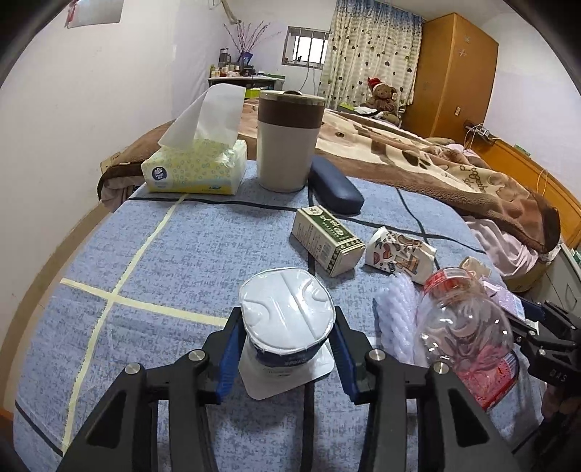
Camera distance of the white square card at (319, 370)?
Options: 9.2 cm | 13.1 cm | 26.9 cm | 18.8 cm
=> 13.1 cm
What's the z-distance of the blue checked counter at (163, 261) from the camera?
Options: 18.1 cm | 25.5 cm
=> 18.1 cm
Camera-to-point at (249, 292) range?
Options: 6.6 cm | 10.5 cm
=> 10.5 cm
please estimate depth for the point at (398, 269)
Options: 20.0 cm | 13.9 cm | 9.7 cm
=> 20.0 cm
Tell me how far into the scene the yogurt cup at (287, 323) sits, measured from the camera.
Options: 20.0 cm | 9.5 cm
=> 9.5 cm
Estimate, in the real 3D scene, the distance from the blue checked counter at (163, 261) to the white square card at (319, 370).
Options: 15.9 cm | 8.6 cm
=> 15.9 cm
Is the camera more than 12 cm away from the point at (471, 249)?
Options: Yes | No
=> Yes
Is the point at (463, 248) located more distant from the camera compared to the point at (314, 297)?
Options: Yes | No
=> Yes
